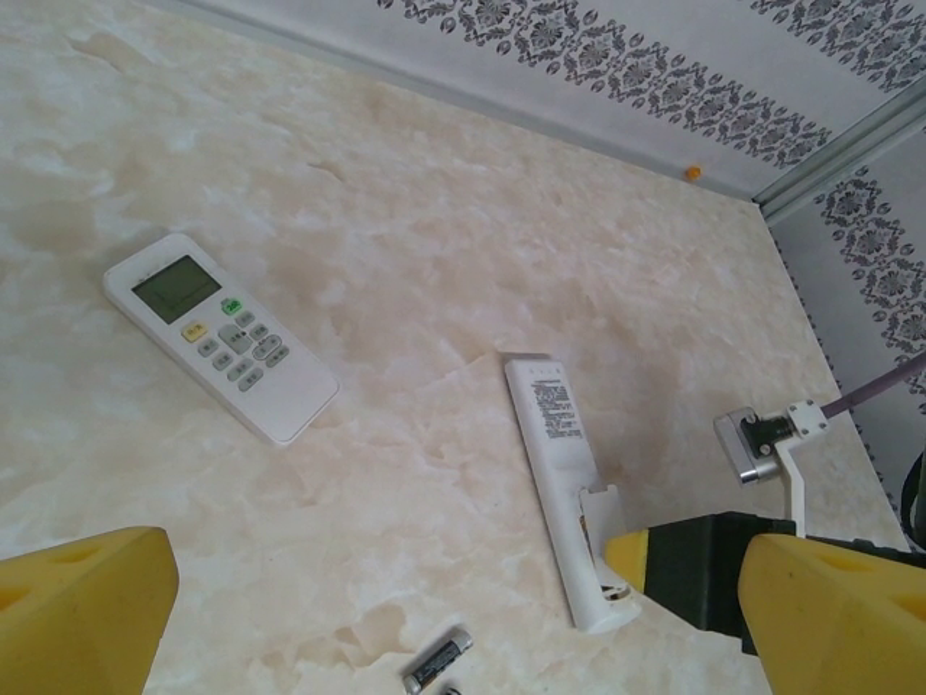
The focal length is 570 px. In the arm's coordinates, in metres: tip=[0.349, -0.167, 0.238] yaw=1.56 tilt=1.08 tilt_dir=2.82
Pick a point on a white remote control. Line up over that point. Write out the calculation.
White remote control: at (559, 462)
Where the gripper would land: (213, 641)
Gap right in the picture ≈ 0.192 m
Gap up in the picture ≈ 0.115 m
Picture right, in the arm's axes = (cos(yaw), sin(yaw)) = (cos(1.56), sin(1.56)) = (0.011, 1.000)
Picture up, in the arm's axes = (-sin(yaw), cos(yaw)) = (-1.000, 0.011)
Move = gap right × picture right + gap up × picture up = 0.192 × (0.011, 1.000) + 0.115 × (-1.000, 0.011) = (-0.113, 0.193) m
New position = tip + move = (0.349, -0.167) + (-0.113, 0.193) = (0.236, 0.026) m
Distance to move = √((-0.113)² + 0.193²) = 0.224 m
Lined up before moving (within 0.02 m)? 0.224 ≥ 0.02, so no
